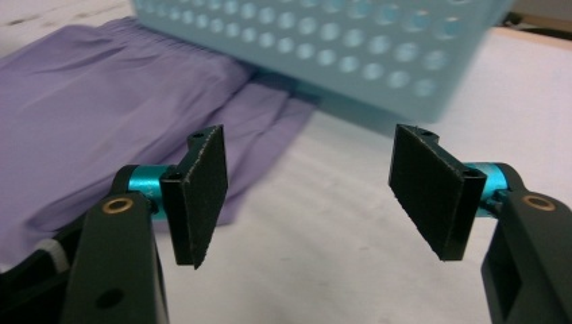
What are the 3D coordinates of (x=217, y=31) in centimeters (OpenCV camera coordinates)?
(-5.4, -10.3, 23.1)

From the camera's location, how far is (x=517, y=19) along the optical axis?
1.797 meters

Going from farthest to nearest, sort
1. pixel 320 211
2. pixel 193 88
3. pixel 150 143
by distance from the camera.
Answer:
1. pixel 193 88
2. pixel 150 143
3. pixel 320 211

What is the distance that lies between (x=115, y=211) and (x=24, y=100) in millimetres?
233

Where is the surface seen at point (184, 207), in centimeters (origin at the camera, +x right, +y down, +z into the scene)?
(-2.5, 1.1, 7.2)

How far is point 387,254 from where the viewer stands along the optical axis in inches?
5.66

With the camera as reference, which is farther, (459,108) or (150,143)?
(459,108)

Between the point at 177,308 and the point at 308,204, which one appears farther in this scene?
the point at 308,204

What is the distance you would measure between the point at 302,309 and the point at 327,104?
15.1 cm

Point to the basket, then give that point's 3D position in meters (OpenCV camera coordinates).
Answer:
[351, 41], at (0.040, -0.074, 0.180)

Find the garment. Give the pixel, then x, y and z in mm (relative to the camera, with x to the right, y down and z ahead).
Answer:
(101,114), at (-134, -35, 212)

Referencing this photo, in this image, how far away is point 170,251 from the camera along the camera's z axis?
0.469 feet

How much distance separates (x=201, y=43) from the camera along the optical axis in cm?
24.6

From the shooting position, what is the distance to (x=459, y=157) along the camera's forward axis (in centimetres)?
18.9

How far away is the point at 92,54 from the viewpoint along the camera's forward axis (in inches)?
10.18

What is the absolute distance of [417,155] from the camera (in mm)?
93

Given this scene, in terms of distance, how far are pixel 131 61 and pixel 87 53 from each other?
5.0 cm

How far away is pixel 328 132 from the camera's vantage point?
0.205 m

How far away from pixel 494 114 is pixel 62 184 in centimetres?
29.5
